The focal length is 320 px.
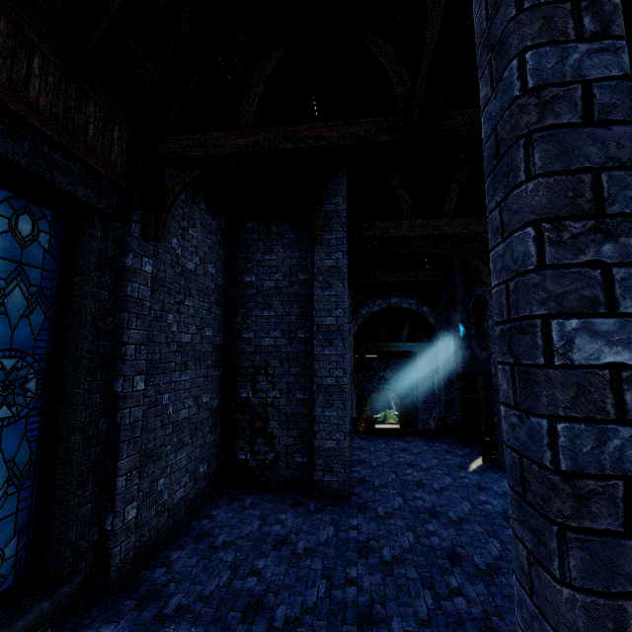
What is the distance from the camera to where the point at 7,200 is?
3656 millimetres

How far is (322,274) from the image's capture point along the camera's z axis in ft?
26.6

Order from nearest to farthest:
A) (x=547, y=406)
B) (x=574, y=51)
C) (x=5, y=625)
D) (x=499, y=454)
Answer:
(x=547, y=406) < (x=574, y=51) < (x=5, y=625) < (x=499, y=454)

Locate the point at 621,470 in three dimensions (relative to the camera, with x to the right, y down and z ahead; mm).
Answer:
(1142, 577, 1181)

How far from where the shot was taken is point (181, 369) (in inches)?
252

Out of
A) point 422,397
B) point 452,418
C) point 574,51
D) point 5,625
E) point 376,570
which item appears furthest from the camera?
point 422,397

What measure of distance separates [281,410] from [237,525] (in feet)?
8.63

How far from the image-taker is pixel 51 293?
417 centimetres

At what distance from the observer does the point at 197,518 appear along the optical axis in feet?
21.5

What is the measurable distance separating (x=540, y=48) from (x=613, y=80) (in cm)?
33

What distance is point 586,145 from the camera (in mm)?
1336

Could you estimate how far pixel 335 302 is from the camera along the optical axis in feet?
26.2

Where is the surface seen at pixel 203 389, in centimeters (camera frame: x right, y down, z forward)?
(-260, 171, 733)

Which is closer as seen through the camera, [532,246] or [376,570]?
[532,246]

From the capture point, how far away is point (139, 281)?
16.8ft

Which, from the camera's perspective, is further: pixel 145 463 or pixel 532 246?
pixel 145 463

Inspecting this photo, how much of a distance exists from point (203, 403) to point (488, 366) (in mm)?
9499

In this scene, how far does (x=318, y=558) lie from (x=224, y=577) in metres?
1.52

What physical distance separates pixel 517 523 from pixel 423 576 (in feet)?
15.1

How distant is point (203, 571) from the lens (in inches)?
196

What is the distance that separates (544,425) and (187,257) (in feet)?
22.1

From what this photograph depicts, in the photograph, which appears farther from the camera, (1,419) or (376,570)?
(376,570)

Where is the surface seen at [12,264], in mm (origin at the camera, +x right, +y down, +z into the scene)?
(-3555, -607, 3699)
